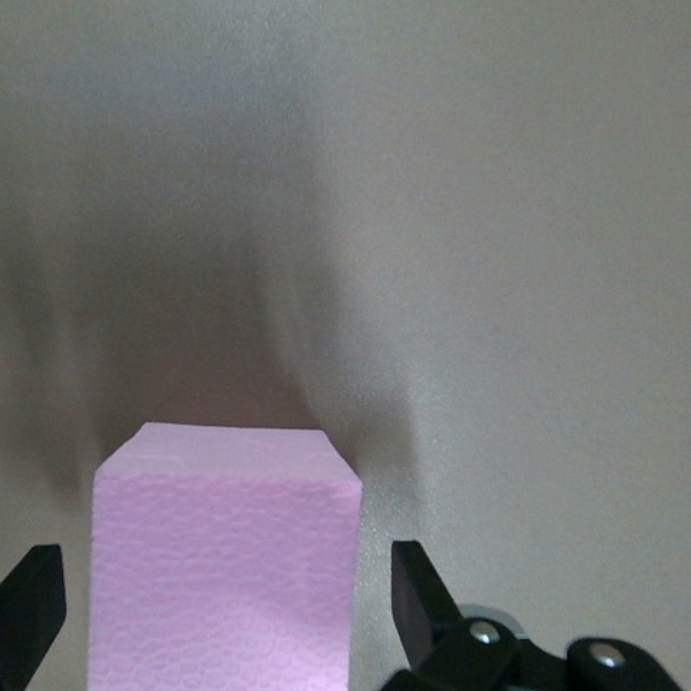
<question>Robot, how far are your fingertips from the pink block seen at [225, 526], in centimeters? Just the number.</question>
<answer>4.3</answer>
